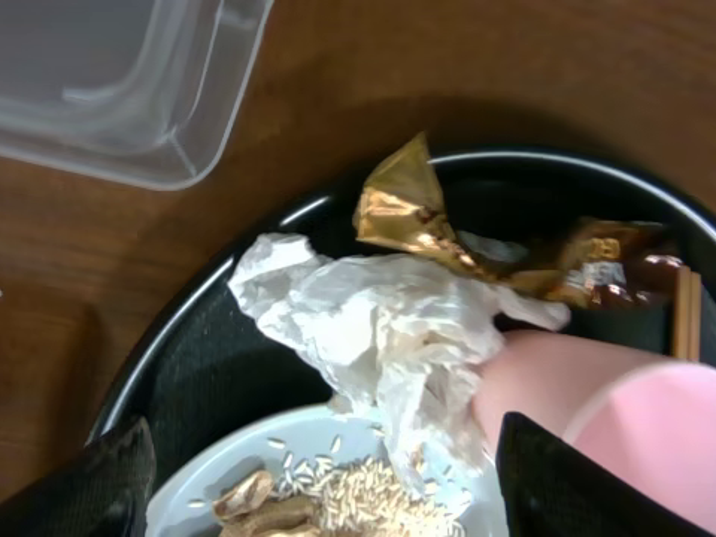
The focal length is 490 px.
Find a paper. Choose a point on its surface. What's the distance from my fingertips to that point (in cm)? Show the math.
Where the fingertips would meet: pixel (325, 441), depth ≈ 9.5 cm
Paper: pixel (385, 319), depth ≈ 17.0 cm
Forward = object depth − fingertip depth = 17.0 − 9.5 = 7.5 cm
Right of the fingertips ≈ 2.0 cm
Down from the fingertips ≈ -1.6 cm
Total distance = √(forward² + right² + down²) = √(7.5² + 2.0² + (-1.6)²) = 7.9 cm
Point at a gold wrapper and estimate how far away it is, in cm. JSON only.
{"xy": [598, 269], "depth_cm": 20.6}
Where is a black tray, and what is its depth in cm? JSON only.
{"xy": [206, 378], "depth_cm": 20.4}
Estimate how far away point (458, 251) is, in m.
0.172
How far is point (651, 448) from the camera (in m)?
0.166
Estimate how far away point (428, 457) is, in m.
0.220
